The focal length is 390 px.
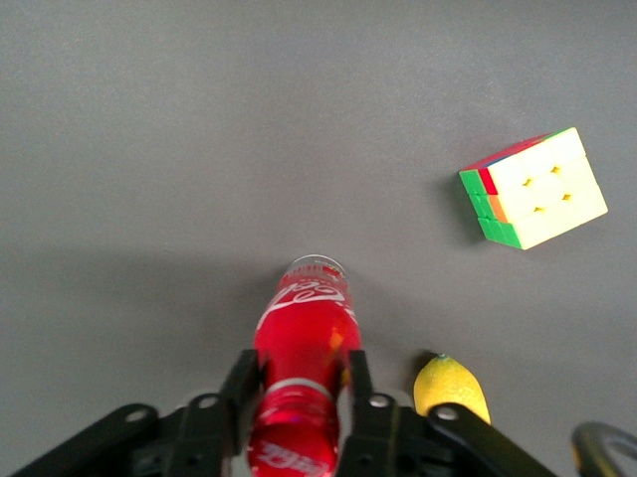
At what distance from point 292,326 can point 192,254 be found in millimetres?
161

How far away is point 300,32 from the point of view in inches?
10.68

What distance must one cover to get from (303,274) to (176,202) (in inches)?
4.98

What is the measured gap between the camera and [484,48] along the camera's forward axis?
0.273 metres

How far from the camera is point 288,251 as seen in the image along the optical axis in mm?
292

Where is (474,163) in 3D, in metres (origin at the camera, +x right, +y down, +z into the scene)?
(0.112, -0.056, 0.283)

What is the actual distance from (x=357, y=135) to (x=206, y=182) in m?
0.117

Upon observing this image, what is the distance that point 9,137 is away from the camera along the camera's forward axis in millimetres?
280

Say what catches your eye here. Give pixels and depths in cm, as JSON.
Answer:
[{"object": "yellow lemon", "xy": [451, 387], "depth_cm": 26.3}, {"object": "bottle", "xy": [304, 333], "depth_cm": 15.3}]

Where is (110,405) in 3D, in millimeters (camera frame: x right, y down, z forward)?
(-172, 136, 308)

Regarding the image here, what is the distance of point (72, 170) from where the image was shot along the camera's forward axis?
283 mm

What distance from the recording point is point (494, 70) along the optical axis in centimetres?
27.5

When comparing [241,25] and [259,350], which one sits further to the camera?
[241,25]

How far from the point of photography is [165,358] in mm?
302

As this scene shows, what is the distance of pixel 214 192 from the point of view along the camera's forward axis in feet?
0.937

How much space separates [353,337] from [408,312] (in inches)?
5.50
